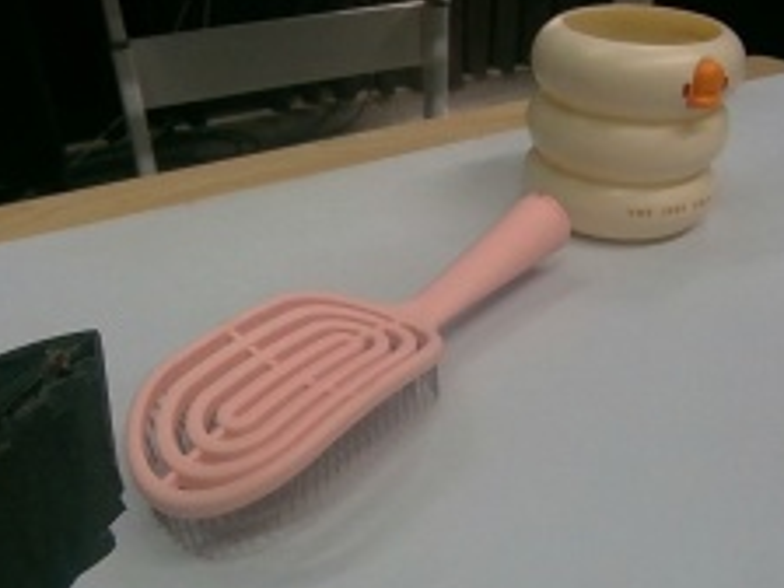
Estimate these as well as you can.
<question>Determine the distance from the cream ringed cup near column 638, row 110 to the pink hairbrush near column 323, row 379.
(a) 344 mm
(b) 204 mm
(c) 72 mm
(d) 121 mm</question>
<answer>(b) 204 mm</answer>
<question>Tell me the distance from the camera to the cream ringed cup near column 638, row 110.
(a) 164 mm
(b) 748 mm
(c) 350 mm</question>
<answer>(c) 350 mm</answer>
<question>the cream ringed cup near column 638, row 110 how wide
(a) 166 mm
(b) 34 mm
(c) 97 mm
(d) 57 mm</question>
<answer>(c) 97 mm</answer>
